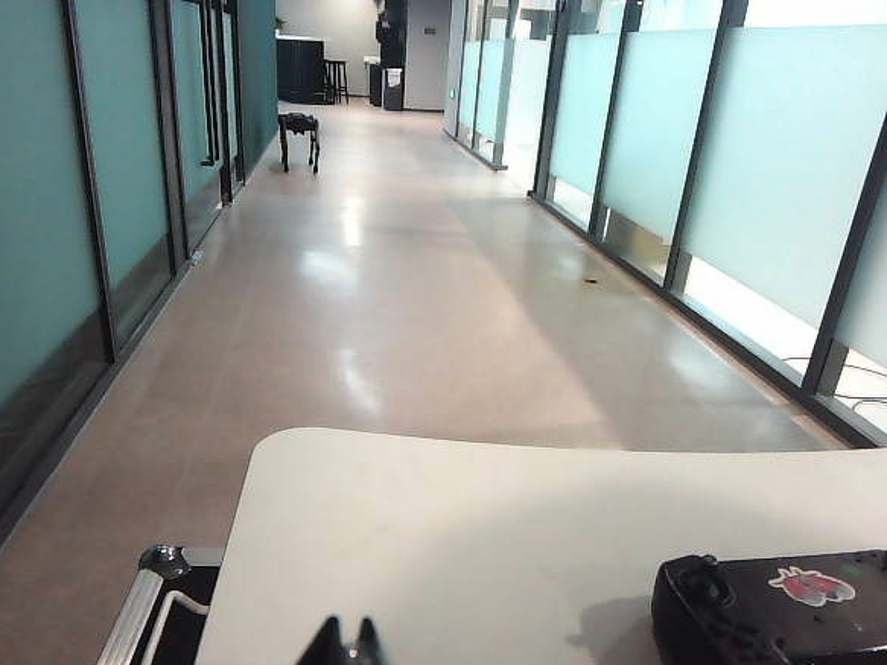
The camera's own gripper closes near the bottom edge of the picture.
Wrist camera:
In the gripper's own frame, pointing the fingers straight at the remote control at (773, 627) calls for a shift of 20.6 cm right and 23.3 cm down.
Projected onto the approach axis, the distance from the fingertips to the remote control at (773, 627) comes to 20.3 cm.
